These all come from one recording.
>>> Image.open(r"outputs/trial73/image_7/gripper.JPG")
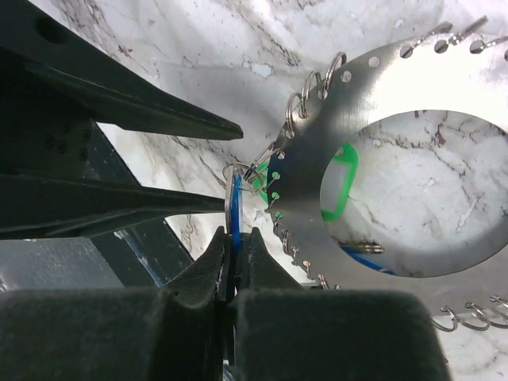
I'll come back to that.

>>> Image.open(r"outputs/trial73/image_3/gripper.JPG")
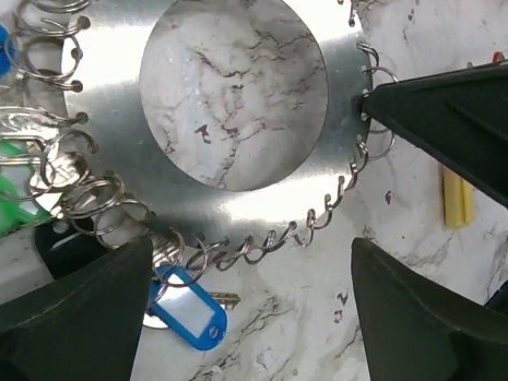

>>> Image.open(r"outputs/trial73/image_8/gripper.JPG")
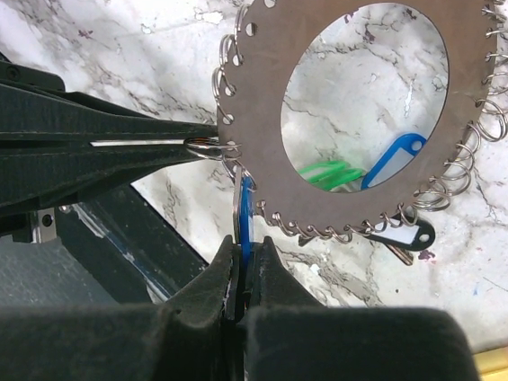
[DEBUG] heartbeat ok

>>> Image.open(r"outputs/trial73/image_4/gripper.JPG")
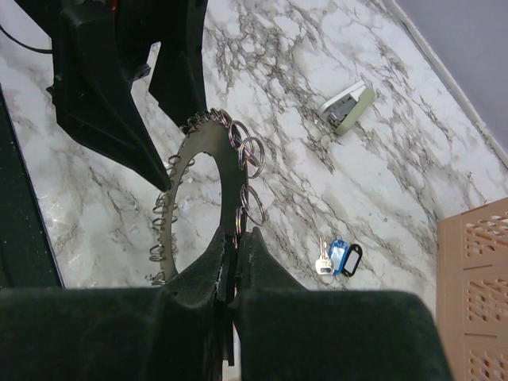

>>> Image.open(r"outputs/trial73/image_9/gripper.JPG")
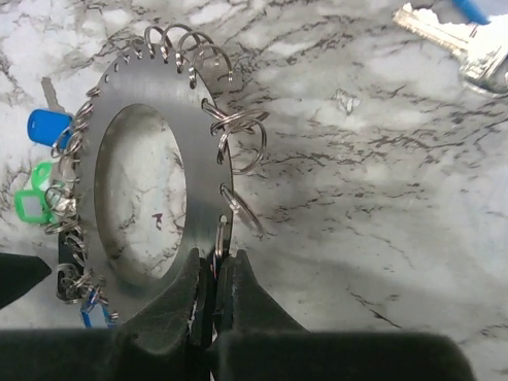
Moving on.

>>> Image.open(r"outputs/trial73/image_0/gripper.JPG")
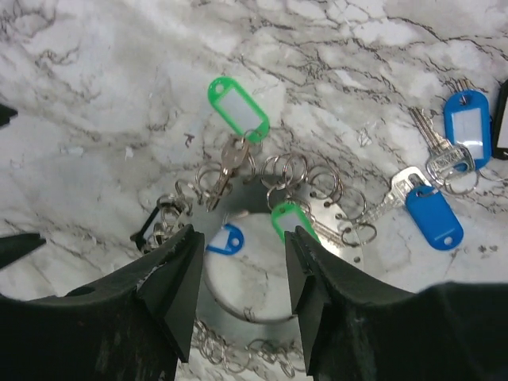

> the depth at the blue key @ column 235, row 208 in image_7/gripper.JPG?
12.5 cm
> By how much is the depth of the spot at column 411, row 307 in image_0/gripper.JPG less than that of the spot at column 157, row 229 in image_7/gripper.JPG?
24.5 cm
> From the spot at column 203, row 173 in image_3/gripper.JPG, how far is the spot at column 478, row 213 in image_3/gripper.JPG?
29.4 cm
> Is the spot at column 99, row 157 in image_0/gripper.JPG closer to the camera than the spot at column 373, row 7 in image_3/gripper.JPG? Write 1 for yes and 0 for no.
1
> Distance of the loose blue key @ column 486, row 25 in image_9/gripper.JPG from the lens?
14.3 cm
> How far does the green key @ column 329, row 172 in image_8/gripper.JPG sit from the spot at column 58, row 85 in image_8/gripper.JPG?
15.0 cm
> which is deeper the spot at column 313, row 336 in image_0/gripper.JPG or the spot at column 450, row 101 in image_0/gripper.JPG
the spot at column 450, row 101 in image_0/gripper.JPG
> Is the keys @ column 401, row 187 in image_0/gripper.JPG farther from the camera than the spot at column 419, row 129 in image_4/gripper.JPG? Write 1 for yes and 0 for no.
0
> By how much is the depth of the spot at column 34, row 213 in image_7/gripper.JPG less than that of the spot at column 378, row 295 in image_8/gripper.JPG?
14.6 cm
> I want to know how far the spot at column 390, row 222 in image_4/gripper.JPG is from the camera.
46.1 cm
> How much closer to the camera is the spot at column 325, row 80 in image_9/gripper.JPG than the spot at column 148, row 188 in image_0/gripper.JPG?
5.1 cm
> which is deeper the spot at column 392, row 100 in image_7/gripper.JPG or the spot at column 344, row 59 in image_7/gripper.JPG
the spot at column 344, row 59 in image_7/gripper.JPG
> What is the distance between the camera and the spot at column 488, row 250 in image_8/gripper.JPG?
20.1 cm
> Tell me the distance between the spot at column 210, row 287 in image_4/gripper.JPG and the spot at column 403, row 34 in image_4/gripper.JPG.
72.1 cm
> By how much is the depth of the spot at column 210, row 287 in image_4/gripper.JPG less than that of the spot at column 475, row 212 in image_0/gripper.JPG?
12.0 cm
